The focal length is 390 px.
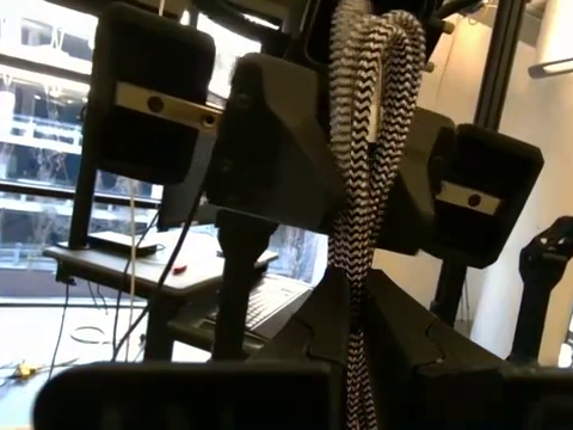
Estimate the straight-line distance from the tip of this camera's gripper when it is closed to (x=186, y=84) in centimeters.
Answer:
10.5

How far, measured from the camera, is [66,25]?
2912 mm

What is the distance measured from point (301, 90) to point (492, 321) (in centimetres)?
369.2

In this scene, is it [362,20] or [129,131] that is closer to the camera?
[362,20]

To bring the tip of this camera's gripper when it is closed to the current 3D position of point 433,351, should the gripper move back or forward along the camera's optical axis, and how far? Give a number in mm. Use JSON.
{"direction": "back", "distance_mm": 48}

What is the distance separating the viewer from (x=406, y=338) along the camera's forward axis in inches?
2.56

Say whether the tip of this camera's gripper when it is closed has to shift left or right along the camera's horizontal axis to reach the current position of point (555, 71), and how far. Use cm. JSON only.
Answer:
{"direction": "right", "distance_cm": 201.0}

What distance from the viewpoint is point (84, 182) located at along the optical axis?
1.145 metres

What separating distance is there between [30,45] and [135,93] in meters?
3.431

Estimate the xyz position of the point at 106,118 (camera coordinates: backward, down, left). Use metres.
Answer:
(-0.155, -0.037, 0.069)

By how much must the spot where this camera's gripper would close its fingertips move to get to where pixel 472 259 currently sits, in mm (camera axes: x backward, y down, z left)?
(-74, 2, -73)

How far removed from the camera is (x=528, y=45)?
2.959 meters

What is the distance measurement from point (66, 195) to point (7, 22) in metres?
1.235

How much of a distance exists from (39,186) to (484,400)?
11.612 ft

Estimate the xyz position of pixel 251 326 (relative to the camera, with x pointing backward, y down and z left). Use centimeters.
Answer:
(-93.8, 27.0, 8.3)

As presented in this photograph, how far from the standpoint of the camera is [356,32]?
98mm

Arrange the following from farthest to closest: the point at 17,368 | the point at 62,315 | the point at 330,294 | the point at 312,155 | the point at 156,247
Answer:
the point at 62,315
the point at 17,368
the point at 156,247
the point at 312,155
the point at 330,294

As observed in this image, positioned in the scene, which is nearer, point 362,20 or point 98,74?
point 362,20

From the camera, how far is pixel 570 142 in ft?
9.060

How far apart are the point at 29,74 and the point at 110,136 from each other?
341.6 cm

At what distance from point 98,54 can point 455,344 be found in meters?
0.152

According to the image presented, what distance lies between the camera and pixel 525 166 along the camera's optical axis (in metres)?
0.167

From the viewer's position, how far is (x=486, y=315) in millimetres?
3301

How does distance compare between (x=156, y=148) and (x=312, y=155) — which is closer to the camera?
(x=312, y=155)

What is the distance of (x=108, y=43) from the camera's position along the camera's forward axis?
14.5 centimetres

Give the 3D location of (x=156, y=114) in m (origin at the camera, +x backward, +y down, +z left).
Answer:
(-0.158, -0.040, 0.051)

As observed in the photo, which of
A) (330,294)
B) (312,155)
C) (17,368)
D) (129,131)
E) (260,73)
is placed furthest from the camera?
(17,368)
